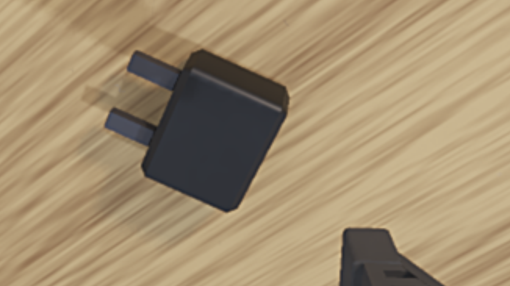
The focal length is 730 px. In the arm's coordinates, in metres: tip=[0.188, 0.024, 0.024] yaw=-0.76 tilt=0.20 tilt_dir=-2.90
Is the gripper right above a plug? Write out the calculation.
Plug: at (205, 127)
Spot straight below the gripper: (190, 131)
Offset right in the picture ≈ 0.005 m
Offset up in the picture ≈ 0.002 m
Picture right, in the arm's axes = (cos(yaw), sin(yaw)) = (cos(-0.76), sin(-0.76)) = (0.725, -0.689)
Picture up, in the arm's axes = (-sin(yaw), cos(yaw)) = (0.689, 0.725)
Move = offset right · picture right + offset up · picture up = 0.005 · (0.725, -0.689) + 0.002 · (0.689, 0.725) = (0.005, -0.002) m
New position = tip + move = (0.188, 0.024) + (0.005, -0.002) = (0.193, 0.022) m
Distance to move = √(0.005² + (-0.002)²) = 0.005 m
Lined up (within 0.02 m)? 0.005 < 0.02, so yes
